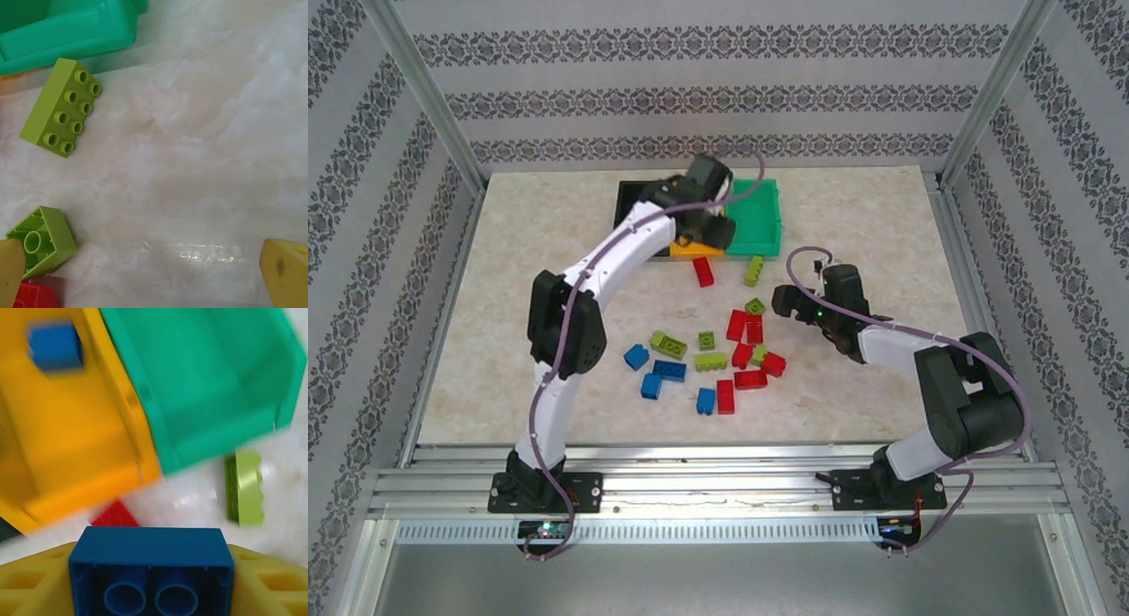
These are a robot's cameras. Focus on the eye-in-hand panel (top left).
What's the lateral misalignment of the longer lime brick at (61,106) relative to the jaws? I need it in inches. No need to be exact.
2 inches left
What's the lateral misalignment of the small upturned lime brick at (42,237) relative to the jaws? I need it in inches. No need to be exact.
2 inches left
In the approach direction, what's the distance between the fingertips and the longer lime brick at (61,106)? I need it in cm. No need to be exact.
10 centimetres
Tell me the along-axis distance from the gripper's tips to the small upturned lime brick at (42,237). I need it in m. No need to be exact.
0.05 metres
